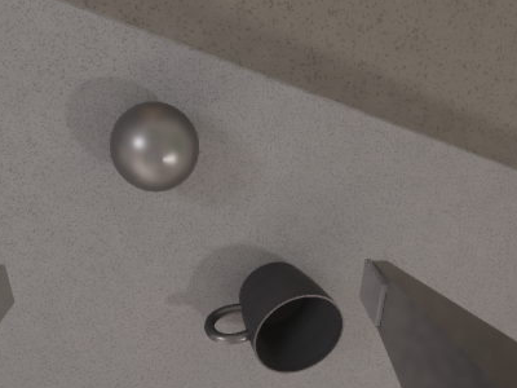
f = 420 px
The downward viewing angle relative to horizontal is 62 deg.
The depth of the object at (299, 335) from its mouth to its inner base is 66 mm.
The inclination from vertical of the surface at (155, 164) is 81 deg.
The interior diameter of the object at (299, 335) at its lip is 85 mm.
